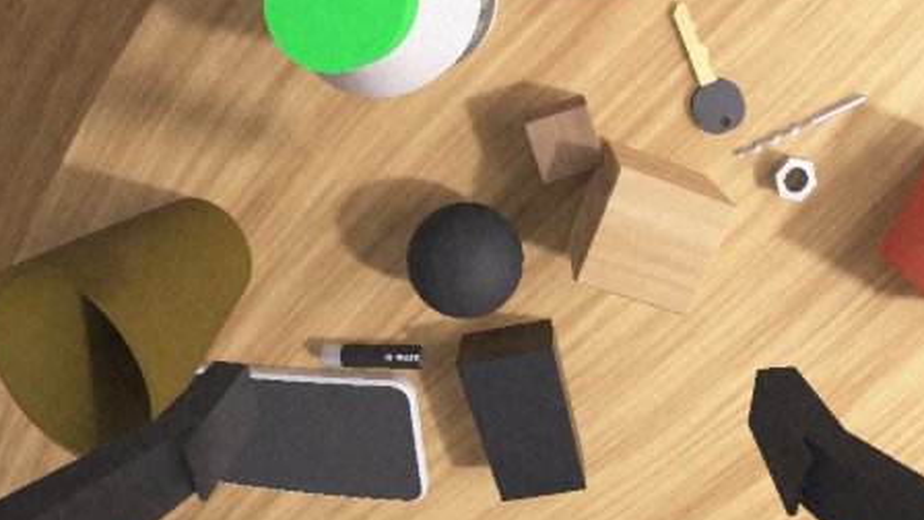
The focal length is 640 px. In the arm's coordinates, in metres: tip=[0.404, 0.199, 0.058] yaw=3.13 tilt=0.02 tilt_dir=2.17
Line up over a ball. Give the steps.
Ball: pixel (465, 261)
Where the gripper would land: (518, 200)
Error right in the image ≈ -0.017 m
Error up in the image ≈ -0.008 m
Image right, in the arm's axes = (cos(yaw), sin(yaw)) = (cos(3.13), sin(3.13)) = (-1.000, 0.012)
Image up, in the arm's axes = (-sin(yaw), cos(yaw)) = (-0.012, -1.000)
Move = error right × image right + error up × image up = -0.017 × (-1.000, 0.012) + (-0.008) × (-0.012, -1.000) = (0.017, 0.008) m
New position = tip + move = (0.404, 0.199) + (0.017, 0.008) = (0.421, 0.207) m
Length of the move = √(0.017² + 0.008²) = 0.019 m
Lined up already (within 0.02 m)? 0.019 < 0.02, so yes
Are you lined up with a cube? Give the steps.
Cube: pixel (564, 139)
Where the gripper would land: (518, 200)
Error right in the image ≈ 0.017 m
Error up in the image ≈ 0.028 m
Image right, in the arm's axes = (cos(yaw), sin(yaw)) = (cos(3.13), sin(3.13)) = (-1.000, 0.012)
Image up, in the arm's axes = (-sin(yaw), cos(yaw)) = (-0.012, -1.000)
Move = error right × image right + error up × image up = 0.017 × (-1.000, 0.012) + 0.028 × (-0.012, -1.000) = (-0.017, -0.028) m
New position = tip + move = (0.404, 0.199) + (-0.017, -0.028) = (0.387, 0.171) m
Length of the move = √((-0.017)² + (-0.028)²) = 0.033 m
Lined up (within 0.02 m)? 0.033 ≥ 0.02, so no
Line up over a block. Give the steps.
Block: pixel (648, 230)
Where the gripper would land: (518, 200)
Error right in the image ≈ 0.044 m
Error up in the image ≈ 0.003 m
Image right, in the arm's axes = (cos(yaw), sin(yaw)) = (cos(3.13), sin(3.13)) = (-1.000, 0.012)
Image up, in the arm's axes = (-sin(yaw), cos(yaw)) = (-0.012, -1.000)
Move = error right × image right + error up × image up = 0.044 × (-1.000, 0.012) + 0.003 × (-0.012, -1.000) = (-0.044, -0.002) m
New position = tip + move = (0.404, 0.199) + (-0.044, -0.002) = (0.360, 0.197) m
Length of the move = √((-0.044)² + (-0.002)²) = 0.044 m
Lined up already (within 0.02 m)? 0.044 ≥ 0.02, so no
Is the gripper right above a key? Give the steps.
Key: pixel (710, 89)
Where the gripper would land: (518, 200)
Error right in the image ≈ 0.072 m
Error up in the image ≈ 0.044 m
Image right, in the arm's axes = (cos(yaw), sin(yaw)) = (cos(3.13), sin(3.13)) = (-1.000, 0.012)
Image up, in the arm's axes = (-sin(yaw), cos(yaw)) = (-0.012, -1.000)
Move = error right × image right + error up × image up = 0.072 × (-1.000, 0.012) + 0.044 × (-0.012, -1.000) = (-0.073, -0.043) m
New position = tip + move = (0.404, 0.199) + (-0.073, -0.043) = (0.331, 0.156) m
Length of the move = √((-0.073)² + (-0.043)²) = 0.085 m
Lined up (within 0.02 m)? 0.085 ≥ 0.02, so no
